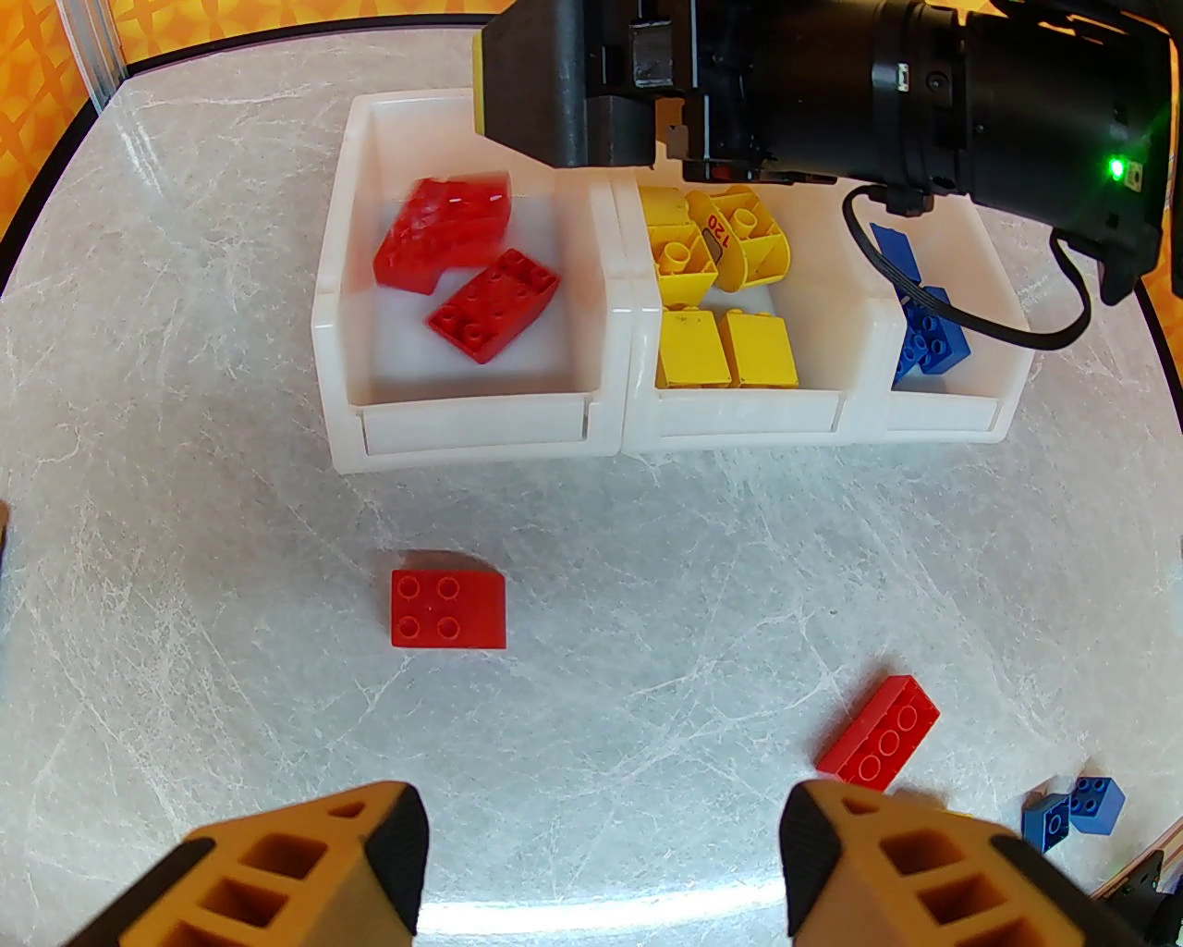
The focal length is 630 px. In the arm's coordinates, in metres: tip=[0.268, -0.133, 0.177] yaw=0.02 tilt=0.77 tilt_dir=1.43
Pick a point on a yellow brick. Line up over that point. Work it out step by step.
Yellow brick: pixel (691, 360)
Going straight down, the gripper lands at: (495, 716)
Gap right in the image ~ 0.081 m
Gap up in the image ~ 0.154 m
Image right, in the arm's axes = (cos(yaw), sin(yaw)) = (cos(0.02), sin(0.02)) = (1.000, 0.020)
Image up, in the arm's axes = (-sin(yaw), cos(yaw)) = (-0.020, 1.000)
Move = gap right * image right + gap up * image up = 0.081 * (1.000, 0.020) + 0.154 * (-0.020, 1.000) = (0.078, 0.156) m
Goal = tip + move = (0.268, -0.133) + (0.078, 0.156) = (0.346, 0.023) m
Length of the move = sqrt(0.078**2 + 0.156**2) = 0.174 m
Lined up before the move (within 0.02 m)? 0.174 >= 0.02, so no
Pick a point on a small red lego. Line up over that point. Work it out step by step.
Small red lego: pixel (494, 307)
Going straight down, the gripper lands at: (495, 716)
Gap right in the image ~ -0.007 m
Gap up in the image ~ 0.183 m
Image right, in the arm's axes = (cos(yaw), sin(yaw)) = (cos(0.02), sin(0.02)) = (1.000, 0.020)
Image up, in the arm's axes = (-sin(yaw), cos(yaw)) = (-0.020, 1.000)
Move = gap right * image right + gap up * image up = -0.007 * (1.000, 0.020) + 0.183 * (-0.020, 1.000) = (-0.011, 0.183) m
Goal = tip + move = (0.268, -0.133) + (-0.011, 0.183) = (0.257, 0.050) m
Length of the move = sqrt((-0.011)**2 + 0.183**2) = 0.183 m
Lined up before the move (within 0.02 m)? 0.183 >= 0.02, so no
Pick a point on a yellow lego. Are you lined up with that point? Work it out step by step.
Yellow lego: pixel (758, 350)
Going straight down, the gripper lands at: (495, 716)
Gap right in the image ~ 0.116 m
Gap up in the image ~ 0.164 m
Image right, in the arm's axes = (cos(yaw), sin(yaw)) = (cos(0.02), sin(0.02)) = (1.000, 0.020)
Image up, in the arm's axes = (-sin(yaw), cos(yaw)) = (-0.020, 1.000)
Move = gap right * image right + gap up * image up = 0.116 * (1.000, 0.020) + 0.164 * (-0.020, 1.000) = (0.113, 0.166) m
Goal = tip + move = (0.268, -0.133) + (0.113, 0.166) = (0.381, 0.033) m
Length of the move = sqrt(0.113**2 + 0.166**2) = 0.201 m
Lined up (within 0.02 m)? 0.201 >= 0.02, so no
